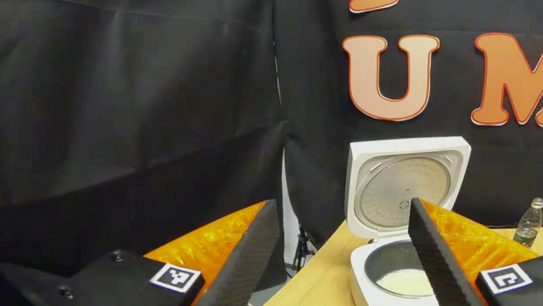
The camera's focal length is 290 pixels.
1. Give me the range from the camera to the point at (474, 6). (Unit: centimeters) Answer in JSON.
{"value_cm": 56.9}
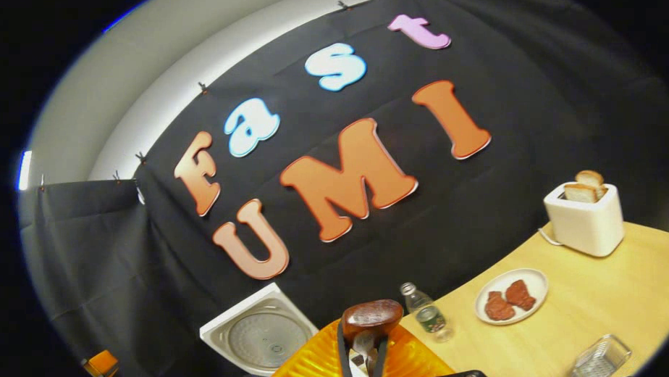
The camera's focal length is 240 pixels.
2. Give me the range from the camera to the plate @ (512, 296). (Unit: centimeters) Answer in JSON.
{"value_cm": 37.5}
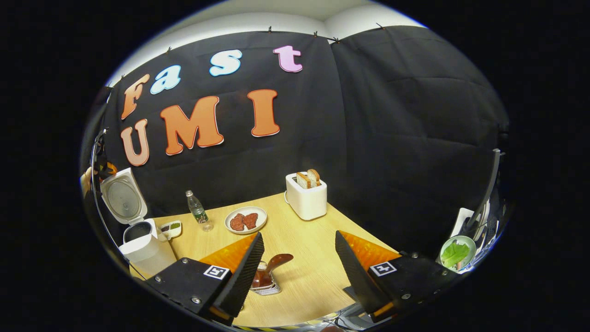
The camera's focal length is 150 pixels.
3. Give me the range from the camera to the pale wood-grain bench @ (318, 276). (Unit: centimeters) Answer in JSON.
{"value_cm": 28.5}
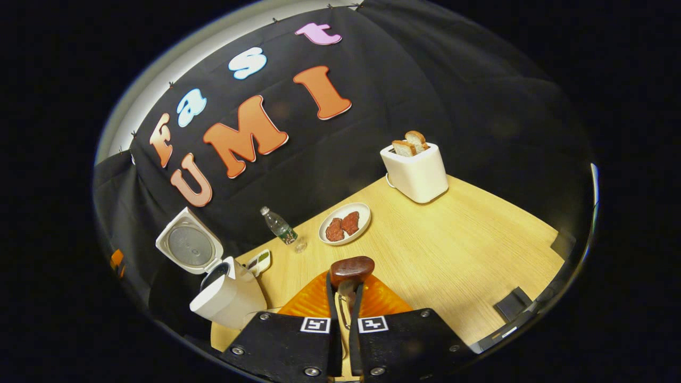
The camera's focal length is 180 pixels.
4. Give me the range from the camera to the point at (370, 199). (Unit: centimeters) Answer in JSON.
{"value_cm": 64.1}
